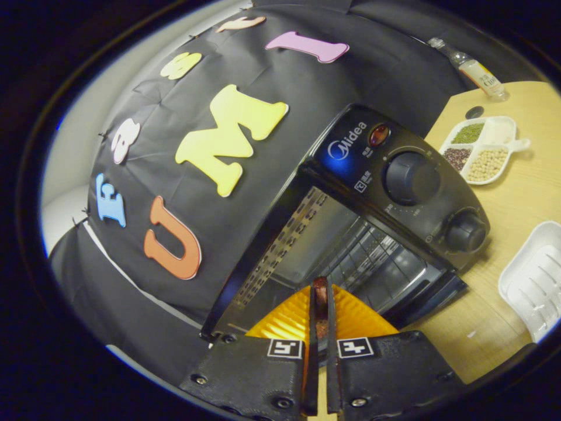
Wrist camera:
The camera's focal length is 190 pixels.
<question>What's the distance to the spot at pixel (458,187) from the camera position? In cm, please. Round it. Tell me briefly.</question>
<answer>The distance from the camera to the spot at pixel (458,187) is 9 cm.</answer>
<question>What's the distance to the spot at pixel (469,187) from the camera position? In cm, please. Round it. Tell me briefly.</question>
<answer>The distance from the camera to the spot at pixel (469,187) is 8 cm.</answer>
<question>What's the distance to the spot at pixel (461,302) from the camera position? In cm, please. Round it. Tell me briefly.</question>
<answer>The distance from the camera to the spot at pixel (461,302) is 9 cm.</answer>
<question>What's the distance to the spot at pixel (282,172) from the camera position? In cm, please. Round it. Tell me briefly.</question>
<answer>The distance from the camera to the spot at pixel (282,172) is 51 cm.</answer>
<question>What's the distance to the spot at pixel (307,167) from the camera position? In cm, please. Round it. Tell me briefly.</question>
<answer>The distance from the camera to the spot at pixel (307,167) is 10 cm.</answer>
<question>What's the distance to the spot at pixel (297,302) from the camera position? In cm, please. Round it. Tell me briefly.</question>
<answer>The distance from the camera to the spot at pixel (297,302) is 11 cm.</answer>
